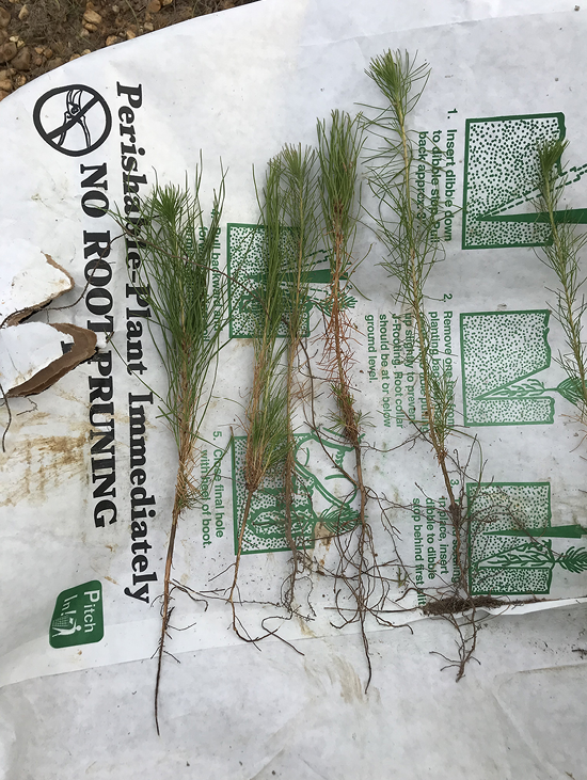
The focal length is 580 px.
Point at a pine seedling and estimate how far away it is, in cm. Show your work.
Position in the image: (413, 277)
Endpoints: (387, 51), (460, 674)
Apparent span = sqrt((460 - 387)^2 + (674 - 51)^2) = 627 px
True span: about 51.0 cm
Distance from the camera = focal length * true span / apparent span = 580 * 51.0 / 627 = 47.2 cm
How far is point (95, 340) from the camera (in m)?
0.459
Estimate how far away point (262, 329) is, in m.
0.477
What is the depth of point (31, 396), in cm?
45.3
